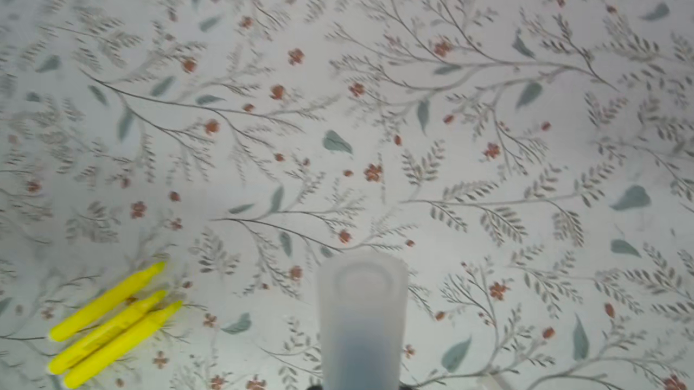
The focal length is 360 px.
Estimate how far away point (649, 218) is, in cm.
30.0
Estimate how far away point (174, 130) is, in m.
0.38
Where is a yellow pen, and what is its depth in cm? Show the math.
Pixel: (134, 283)
Opposite edges: (51, 339), (164, 262)
Apparent size = √((164 - 51)² + (339 - 262)²) = 137 px
True size ≈ 12.0 cm
Distance = focal length × true size / apparent size = 360 × 12.0 / 137 = 31.5 cm
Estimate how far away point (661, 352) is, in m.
0.28
